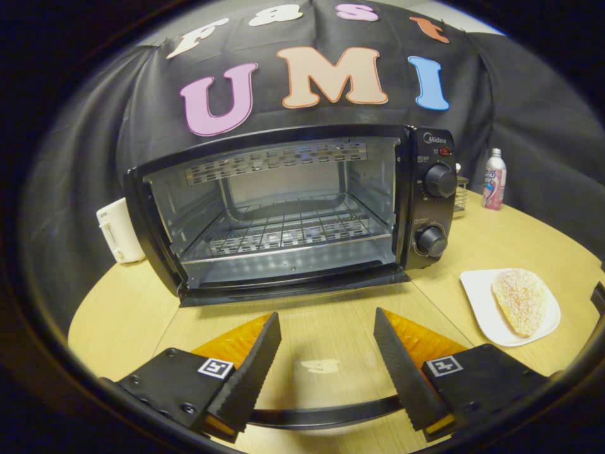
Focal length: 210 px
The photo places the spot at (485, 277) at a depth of one hundred seventy-two millimetres.
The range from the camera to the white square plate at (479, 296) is one hundred fifty millimetres.
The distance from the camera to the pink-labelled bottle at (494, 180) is three hundred forty-eight millimetres.
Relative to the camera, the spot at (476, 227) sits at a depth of three hundred fifteen millimetres.
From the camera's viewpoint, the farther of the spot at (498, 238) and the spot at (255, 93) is the spot at (255, 93).
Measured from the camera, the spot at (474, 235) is two hundred eighty-six millimetres away.
